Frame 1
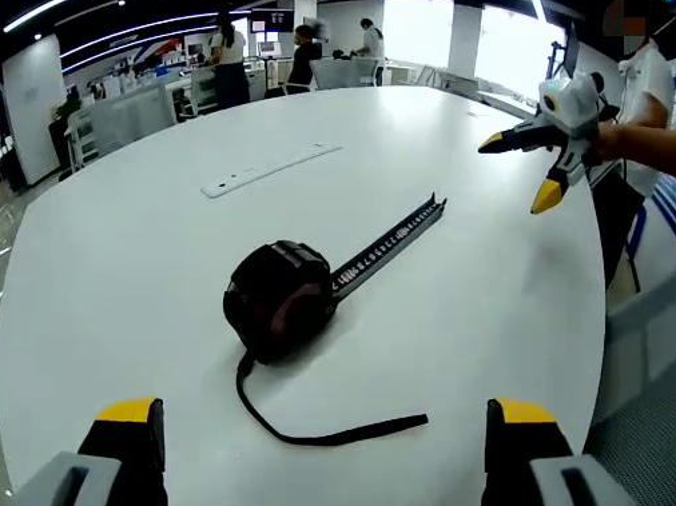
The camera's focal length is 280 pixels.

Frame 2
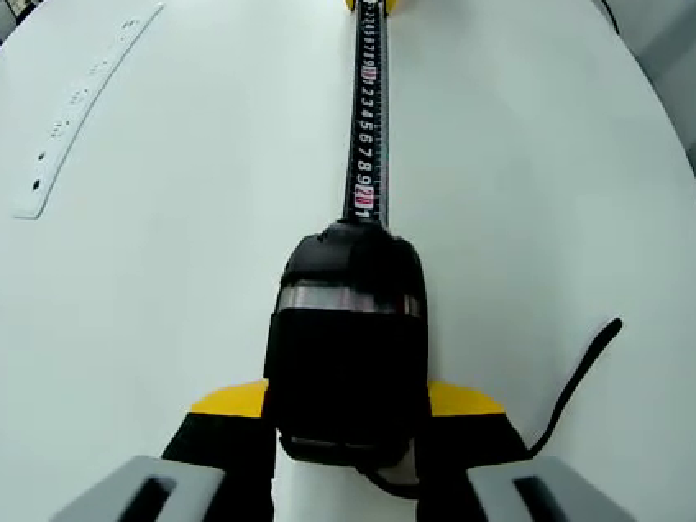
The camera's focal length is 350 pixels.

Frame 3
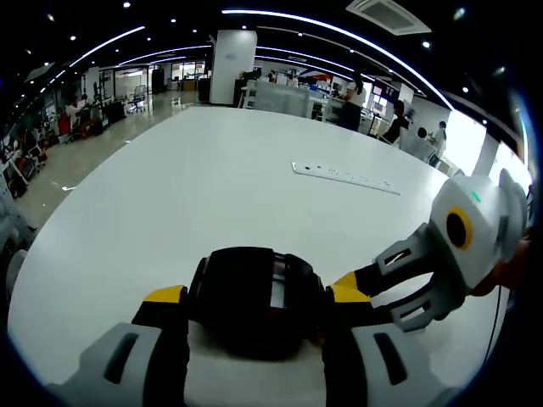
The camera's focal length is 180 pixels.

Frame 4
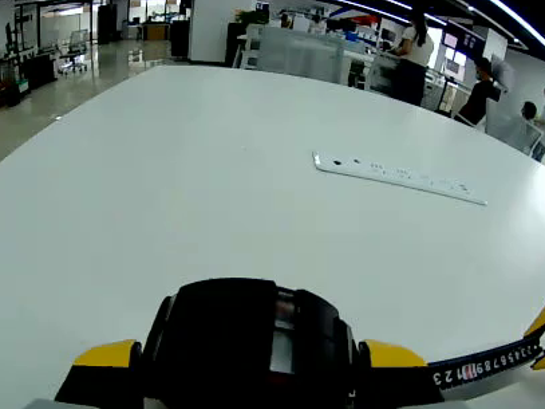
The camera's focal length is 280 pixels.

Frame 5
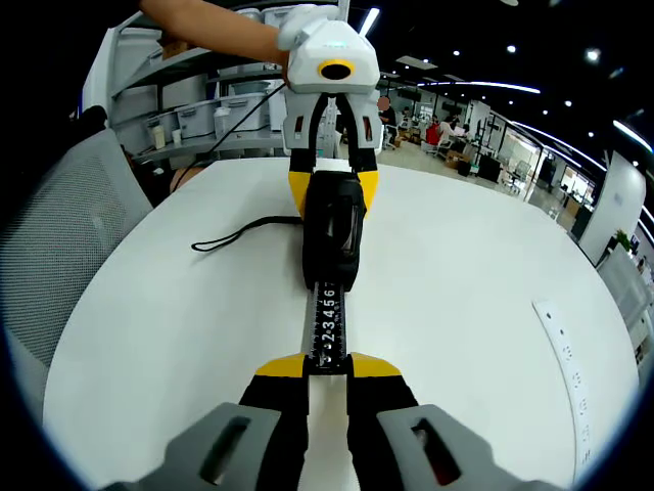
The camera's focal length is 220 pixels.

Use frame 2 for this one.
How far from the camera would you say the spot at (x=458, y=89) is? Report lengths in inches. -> approx. 8.7 inches
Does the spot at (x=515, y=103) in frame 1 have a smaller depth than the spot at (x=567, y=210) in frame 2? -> no
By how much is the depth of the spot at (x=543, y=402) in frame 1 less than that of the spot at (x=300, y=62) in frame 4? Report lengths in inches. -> 46.6 inches
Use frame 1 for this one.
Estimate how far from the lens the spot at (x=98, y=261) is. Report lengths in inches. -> approx. 11.5 inches
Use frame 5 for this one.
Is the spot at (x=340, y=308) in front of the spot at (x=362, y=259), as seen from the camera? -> yes
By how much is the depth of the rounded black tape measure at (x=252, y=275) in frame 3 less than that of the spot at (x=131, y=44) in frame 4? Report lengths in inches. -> 184.9 inches
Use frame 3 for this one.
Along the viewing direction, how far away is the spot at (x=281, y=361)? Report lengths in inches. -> approx. 4.2 inches
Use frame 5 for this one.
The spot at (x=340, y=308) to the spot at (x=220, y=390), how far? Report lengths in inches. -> approx. 4.1 inches
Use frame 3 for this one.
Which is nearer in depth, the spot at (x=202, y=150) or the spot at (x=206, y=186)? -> the spot at (x=206, y=186)
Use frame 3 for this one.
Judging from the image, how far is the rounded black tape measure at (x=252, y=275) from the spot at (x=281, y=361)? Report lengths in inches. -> approx. 3.9 inches
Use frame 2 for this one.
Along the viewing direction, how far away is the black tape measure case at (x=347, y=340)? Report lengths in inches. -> approx. 3.3 inches
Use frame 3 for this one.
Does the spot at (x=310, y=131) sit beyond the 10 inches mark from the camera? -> yes
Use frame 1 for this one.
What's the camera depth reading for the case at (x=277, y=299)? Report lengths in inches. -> approx. 7.0 inches
